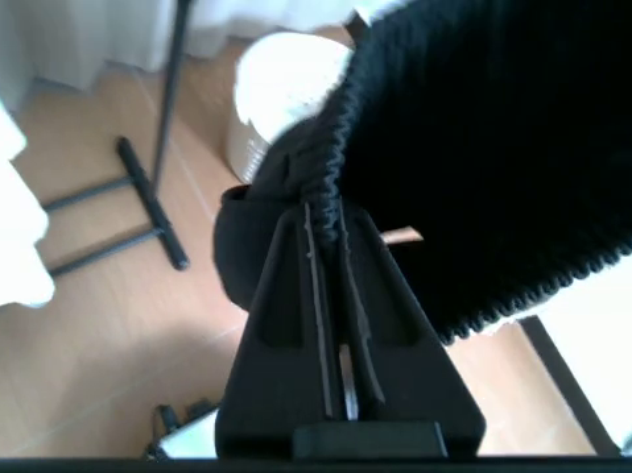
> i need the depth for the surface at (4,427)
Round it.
around 91 centimeters
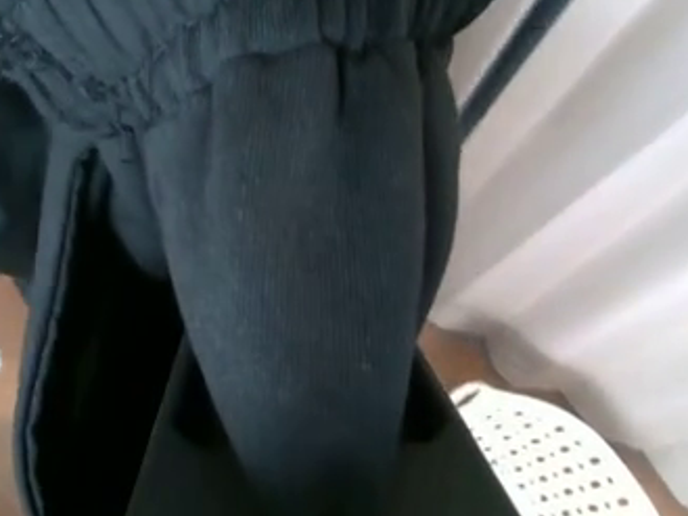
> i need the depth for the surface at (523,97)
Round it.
around 104 centimeters
